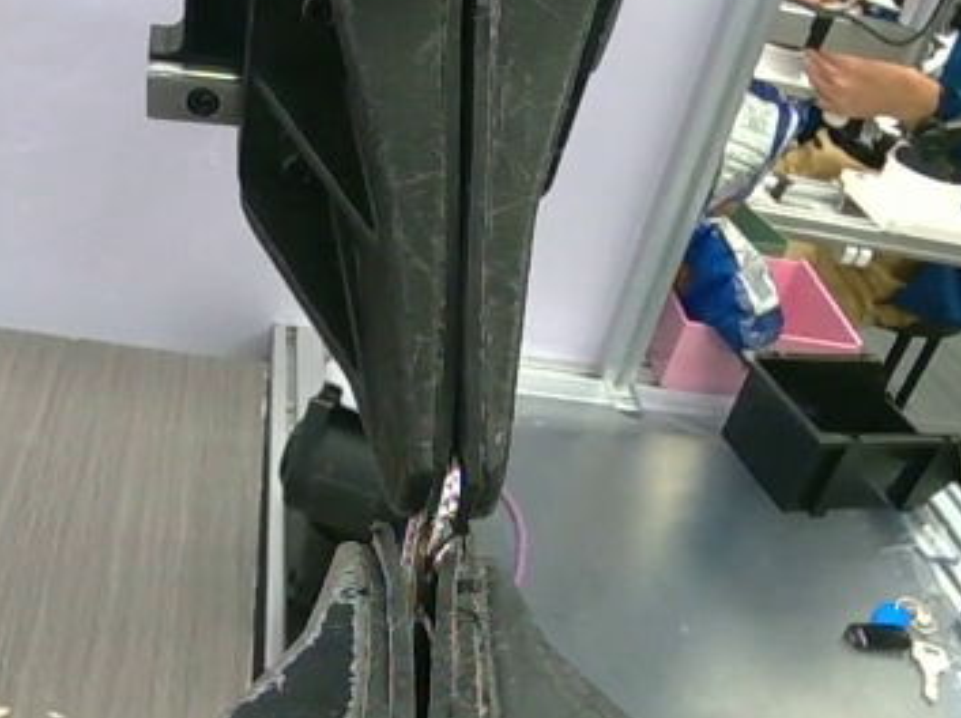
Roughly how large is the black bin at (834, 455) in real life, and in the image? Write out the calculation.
True size ≈ 17.7 cm
Opposite edges: (725, 437), (959, 437)
Size in pixels = 959 - 725 = 234 px
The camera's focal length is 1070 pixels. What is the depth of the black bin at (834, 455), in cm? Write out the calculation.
Distance = focal length · true size / size in pixels = 1070 · 17.7 / 234 = 80.9 cm
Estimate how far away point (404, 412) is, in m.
0.145
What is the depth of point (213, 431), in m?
0.757
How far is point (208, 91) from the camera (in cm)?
19.2
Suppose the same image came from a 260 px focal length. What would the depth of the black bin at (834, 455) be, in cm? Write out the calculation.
Distance = focal length · true size / size in pixels = 260 · 17.7 / 234 = 19.7 cm
